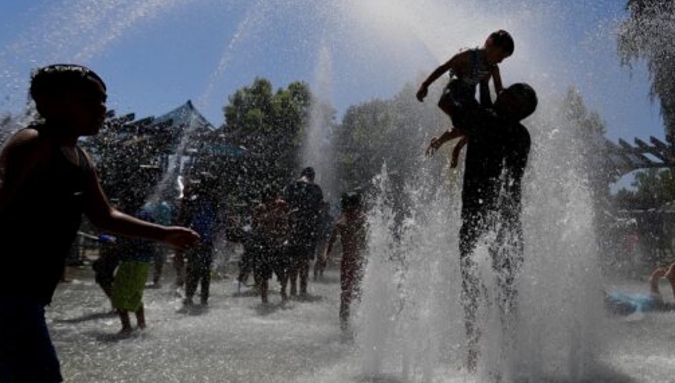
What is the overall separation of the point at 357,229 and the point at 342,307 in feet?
3.15

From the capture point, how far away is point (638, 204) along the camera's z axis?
95.0 ft

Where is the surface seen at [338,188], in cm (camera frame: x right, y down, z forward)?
(10, -13, 3290)

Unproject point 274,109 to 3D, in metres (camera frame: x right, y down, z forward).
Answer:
(-4.52, -5.90, 44.81)

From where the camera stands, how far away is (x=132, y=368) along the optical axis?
4.22 metres

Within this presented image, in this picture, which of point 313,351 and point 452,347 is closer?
point 452,347

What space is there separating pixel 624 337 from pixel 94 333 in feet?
16.1

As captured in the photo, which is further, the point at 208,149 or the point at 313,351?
the point at 208,149

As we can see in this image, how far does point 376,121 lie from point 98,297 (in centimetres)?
4306

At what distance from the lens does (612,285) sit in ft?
36.0

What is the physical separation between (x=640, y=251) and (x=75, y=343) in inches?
718

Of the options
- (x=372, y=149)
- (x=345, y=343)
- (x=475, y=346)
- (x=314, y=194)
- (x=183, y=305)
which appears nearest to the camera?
(x=475, y=346)

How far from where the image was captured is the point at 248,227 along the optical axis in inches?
397

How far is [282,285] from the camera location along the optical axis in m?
8.96

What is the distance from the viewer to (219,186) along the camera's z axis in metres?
9.06

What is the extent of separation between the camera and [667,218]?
20.5 meters

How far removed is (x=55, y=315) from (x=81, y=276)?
5040 mm

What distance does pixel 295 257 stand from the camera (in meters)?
9.28

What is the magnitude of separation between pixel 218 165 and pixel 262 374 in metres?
17.2

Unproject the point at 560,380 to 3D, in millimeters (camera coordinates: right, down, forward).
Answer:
(1385, 1177, 3614)

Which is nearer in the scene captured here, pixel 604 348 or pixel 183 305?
pixel 604 348

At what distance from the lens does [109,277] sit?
6900 mm

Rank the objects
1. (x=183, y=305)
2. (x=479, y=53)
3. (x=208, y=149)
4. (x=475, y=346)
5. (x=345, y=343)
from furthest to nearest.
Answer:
(x=208, y=149)
(x=183, y=305)
(x=345, y=343)
(x=479, y=53)
(x=475, y=346)
